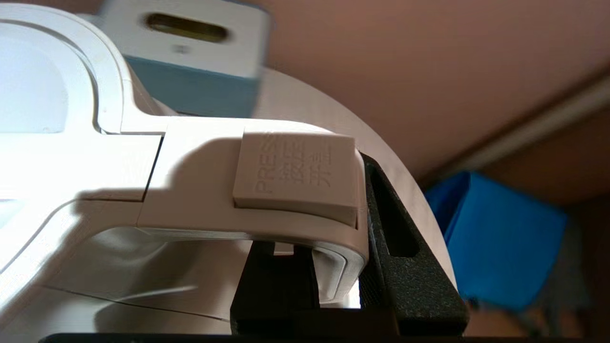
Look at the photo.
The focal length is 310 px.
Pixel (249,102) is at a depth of 14 in.
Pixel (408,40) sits 17 in from the camera.
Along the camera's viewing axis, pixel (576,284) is 27 in out.
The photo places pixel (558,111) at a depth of 20 in.
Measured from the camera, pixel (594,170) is 23 in away.
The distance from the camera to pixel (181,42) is 13 in.
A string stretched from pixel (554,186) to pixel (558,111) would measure 9 in.
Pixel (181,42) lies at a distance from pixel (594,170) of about 30 in.
